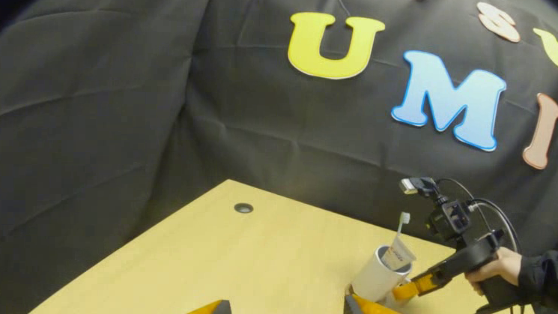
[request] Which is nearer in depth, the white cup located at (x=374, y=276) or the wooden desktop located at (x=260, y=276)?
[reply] white cup
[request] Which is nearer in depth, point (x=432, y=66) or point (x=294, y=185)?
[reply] point (x=432, y=66)
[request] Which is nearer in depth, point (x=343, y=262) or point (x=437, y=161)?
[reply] point (x=343, y=262)
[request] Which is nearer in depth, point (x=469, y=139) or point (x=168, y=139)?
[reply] point (x=469, y=139)
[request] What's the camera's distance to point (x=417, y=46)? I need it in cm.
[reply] 65.5
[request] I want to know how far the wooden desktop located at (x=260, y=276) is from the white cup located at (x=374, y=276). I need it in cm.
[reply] 24.1
